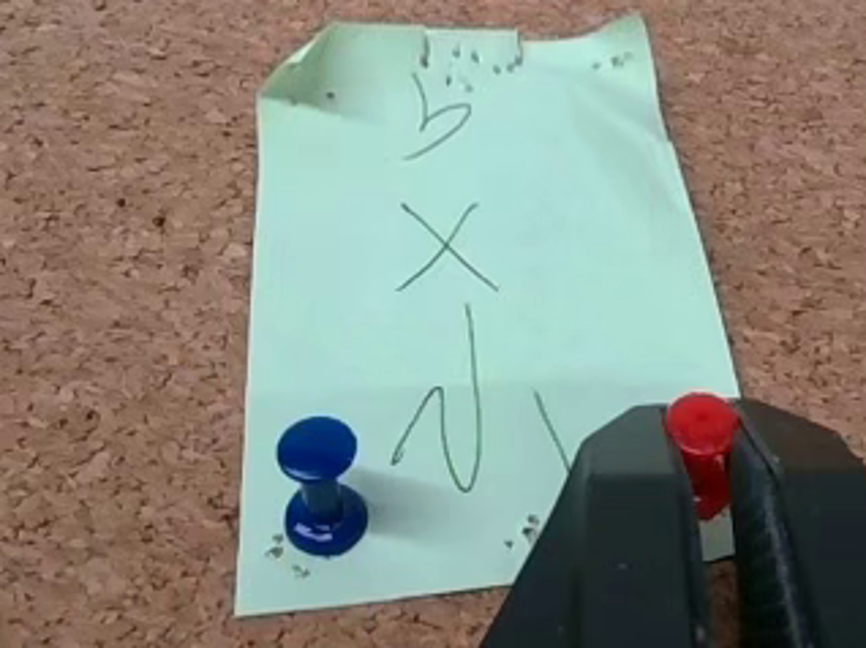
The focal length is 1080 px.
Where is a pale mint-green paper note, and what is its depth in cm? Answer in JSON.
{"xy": [412, 140], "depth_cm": 13.5}
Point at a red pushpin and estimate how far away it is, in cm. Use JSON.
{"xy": [701, 423], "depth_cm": 9.8}
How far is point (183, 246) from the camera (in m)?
0.125
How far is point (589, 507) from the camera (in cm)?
8.2
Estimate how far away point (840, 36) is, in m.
0.157
